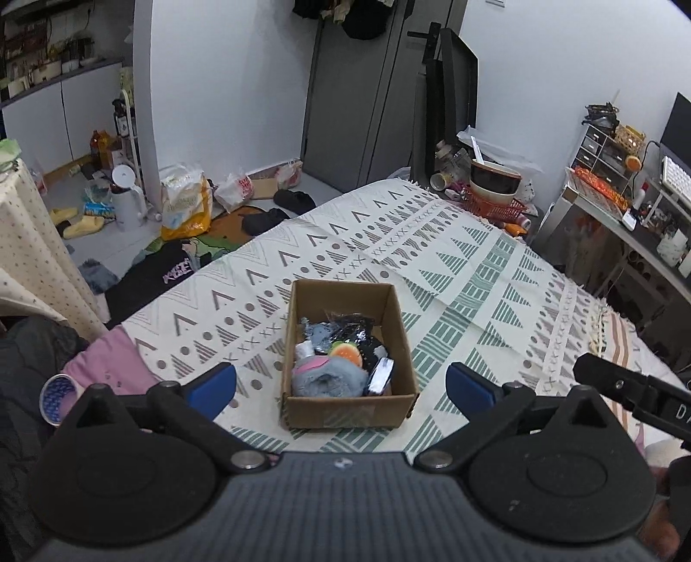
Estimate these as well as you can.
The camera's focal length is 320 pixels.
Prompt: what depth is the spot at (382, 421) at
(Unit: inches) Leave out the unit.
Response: 14

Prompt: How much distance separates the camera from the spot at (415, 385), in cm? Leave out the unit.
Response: 35

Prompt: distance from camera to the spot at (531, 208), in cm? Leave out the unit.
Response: 104

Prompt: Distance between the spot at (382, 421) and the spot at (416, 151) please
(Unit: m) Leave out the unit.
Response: 0.85

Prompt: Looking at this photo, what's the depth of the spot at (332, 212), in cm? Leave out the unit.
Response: 75

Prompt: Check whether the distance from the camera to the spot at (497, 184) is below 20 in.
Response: no

